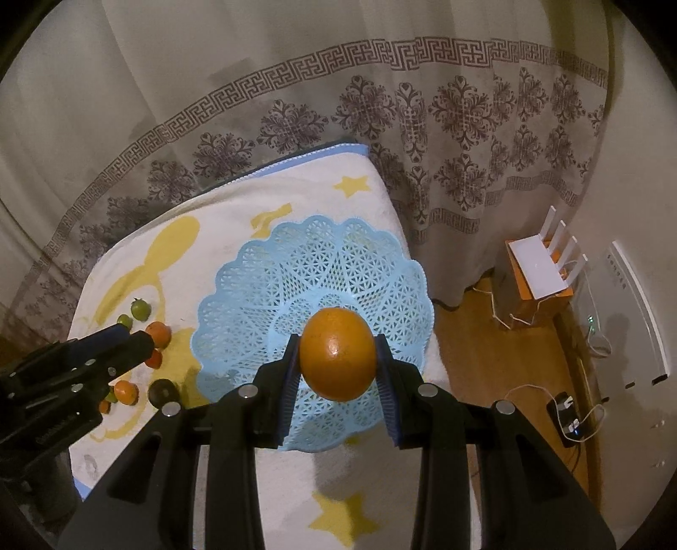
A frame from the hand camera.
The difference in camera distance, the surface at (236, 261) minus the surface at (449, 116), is -0.113 m.
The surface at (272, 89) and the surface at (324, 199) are 0.252 m apart.
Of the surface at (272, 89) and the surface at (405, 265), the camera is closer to the surface at (405, 265).
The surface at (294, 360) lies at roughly 0.102 m from the camera.
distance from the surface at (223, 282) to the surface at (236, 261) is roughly 0.027 m
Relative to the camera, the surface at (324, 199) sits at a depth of 0.346 m.
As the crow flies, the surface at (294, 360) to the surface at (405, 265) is 0.142 m.
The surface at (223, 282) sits 0.257 m from the camera.
